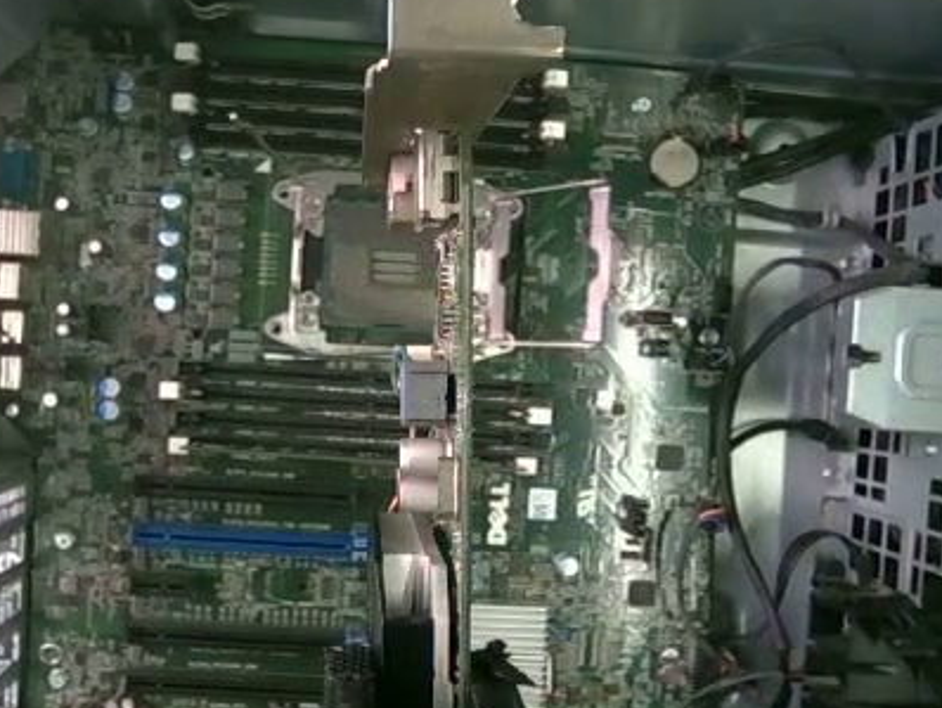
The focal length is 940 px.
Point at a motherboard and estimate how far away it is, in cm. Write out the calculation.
Position in the image: (221, 311)
Edge pixels: (11, 410), (718, 377)
Apparent span = √((718 - 11)² + (410 - 377)²) = 708 px
Actual span ≈ 29.4 cm
Depth = focal length × actual span / apparent span = 940 × 29.4 / 708 = 39.0 cm
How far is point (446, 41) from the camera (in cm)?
12.1
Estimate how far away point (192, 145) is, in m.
0.380
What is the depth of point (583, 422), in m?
0.390
